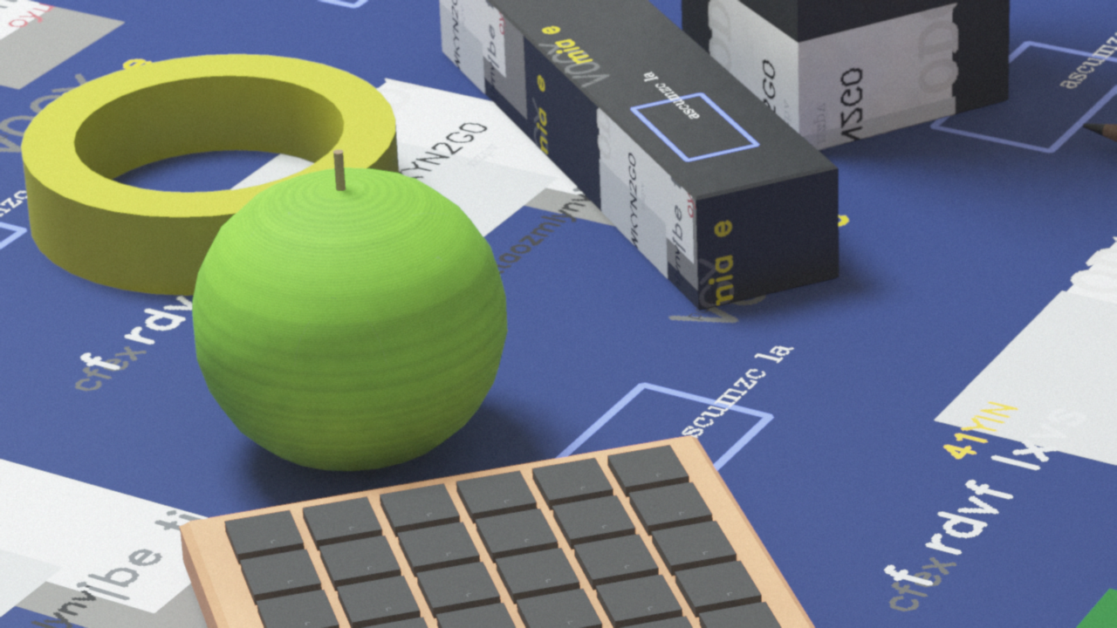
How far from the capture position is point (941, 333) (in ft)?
3.573

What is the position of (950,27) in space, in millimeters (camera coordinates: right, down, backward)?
(113, -83, -1192)

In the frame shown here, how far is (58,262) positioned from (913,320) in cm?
23.8

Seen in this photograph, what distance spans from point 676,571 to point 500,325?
0.313 ft

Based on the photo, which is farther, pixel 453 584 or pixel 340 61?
pixel 340 61

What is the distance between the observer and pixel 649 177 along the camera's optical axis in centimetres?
111.7

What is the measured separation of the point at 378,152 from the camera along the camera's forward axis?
1144mm

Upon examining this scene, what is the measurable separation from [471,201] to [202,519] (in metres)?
0.204

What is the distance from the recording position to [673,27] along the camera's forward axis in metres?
1.185

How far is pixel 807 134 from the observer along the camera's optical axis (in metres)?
1.184

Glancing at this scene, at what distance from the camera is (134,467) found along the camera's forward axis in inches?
41.05

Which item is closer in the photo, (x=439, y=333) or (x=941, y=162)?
(x=439, y=333)

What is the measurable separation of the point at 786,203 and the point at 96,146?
20.9 cm

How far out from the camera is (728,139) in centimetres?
111.9

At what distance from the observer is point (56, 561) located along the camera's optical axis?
100.4cm

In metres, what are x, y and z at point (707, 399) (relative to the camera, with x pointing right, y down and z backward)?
(0.038, 0.022, -1.063)

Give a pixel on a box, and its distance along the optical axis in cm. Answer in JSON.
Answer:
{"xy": [657, 140], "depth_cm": 112.0}

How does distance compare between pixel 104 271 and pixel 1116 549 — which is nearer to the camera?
pixel 1116 549
